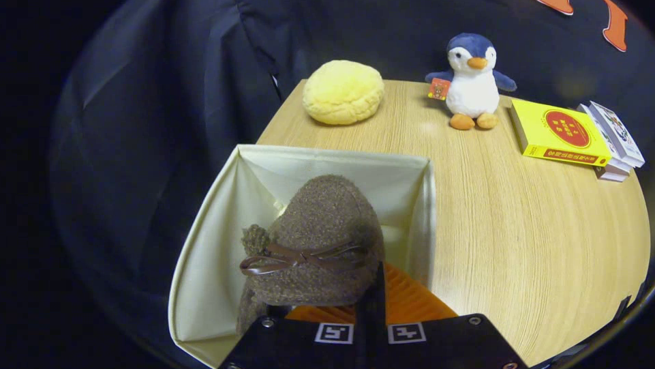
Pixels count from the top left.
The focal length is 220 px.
### What distance separates the plush penguin at (473,84) from the camera (mm)? Tell me briefly.
320mm, roughly.

### Do you think the surface at (253,217) or the round yellow cushion at (342,92) is closer to the camera? Tell me briefly.
Should be the surface at (253,217).

### How far is the yellow book at (560,132) from where the picture was taken (mm)? Tell me briefly.
About 270mm from the camera.

### how far the plush penguin at (473,84) from the round yellow cushion at (342,92)
Give it in mm. Tell me briefly.
Roughly 256mm in a straight line.

### Say the depth of the wooden table at (529,228). Give it in mm. Tell me briefly.
I'd estimate 248mm.

### Could you estimate how far the surface at (268,153) is from the camera (mm)? Tell me briefly.
Its depth is about 219mm.

### Which object has the greater depth, the surface at (439,191) or the surface at (384,16)? Tell me briefly.
The surface at (384,16), it's more distant.

